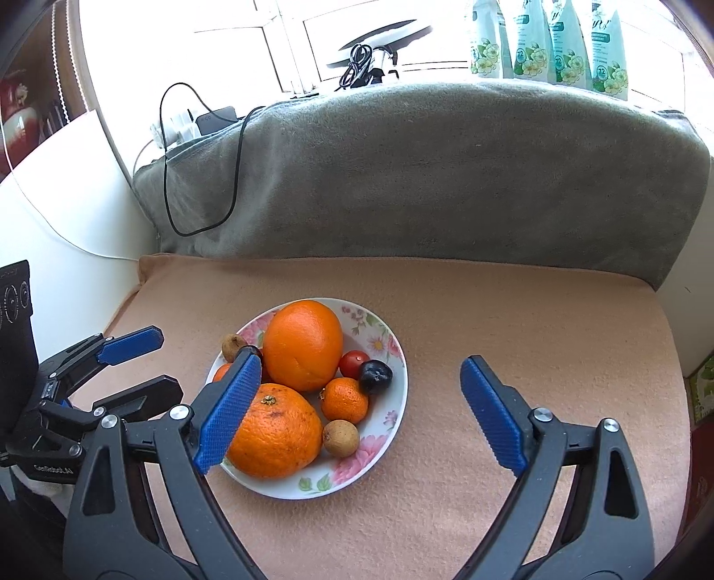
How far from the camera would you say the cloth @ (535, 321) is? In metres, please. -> 0.208 m
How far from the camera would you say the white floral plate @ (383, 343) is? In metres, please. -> 0.212 m
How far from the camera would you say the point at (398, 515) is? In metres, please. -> 0.131 m
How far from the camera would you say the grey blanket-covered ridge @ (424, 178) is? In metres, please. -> 0.214 m
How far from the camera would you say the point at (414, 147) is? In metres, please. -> 0.197 m
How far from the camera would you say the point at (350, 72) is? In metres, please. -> 0.254 m
